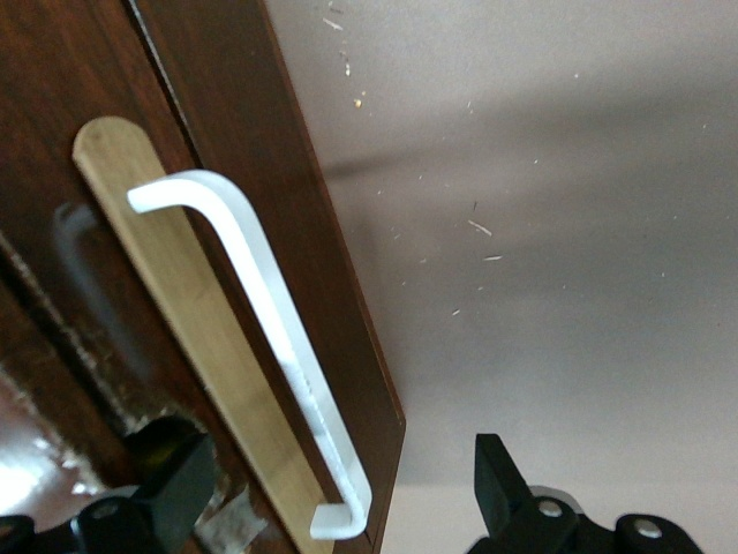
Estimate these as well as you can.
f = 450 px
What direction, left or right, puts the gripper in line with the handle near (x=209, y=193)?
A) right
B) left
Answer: B
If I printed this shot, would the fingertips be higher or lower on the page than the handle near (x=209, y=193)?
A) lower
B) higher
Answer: A
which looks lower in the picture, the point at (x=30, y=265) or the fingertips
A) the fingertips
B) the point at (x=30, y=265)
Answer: A
